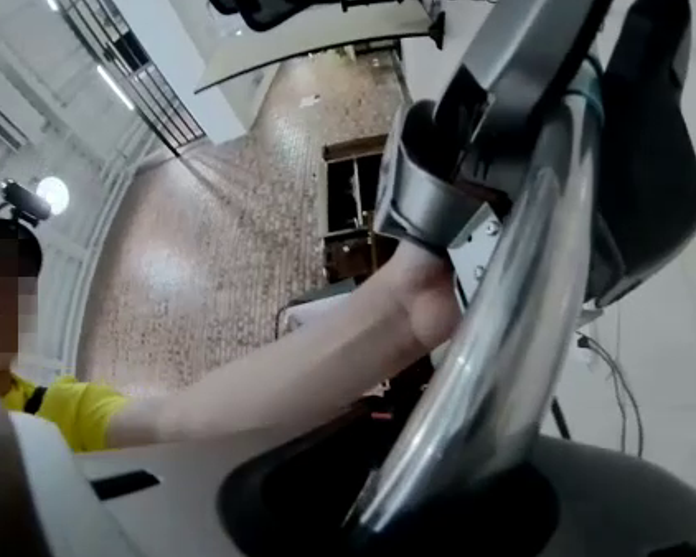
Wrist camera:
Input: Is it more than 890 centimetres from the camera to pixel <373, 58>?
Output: No.
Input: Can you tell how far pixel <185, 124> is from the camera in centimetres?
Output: Around 330 centimetres.
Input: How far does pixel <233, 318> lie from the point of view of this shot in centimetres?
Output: Around 226 centimetres.
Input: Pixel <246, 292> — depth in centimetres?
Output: Around 232 centimetres.
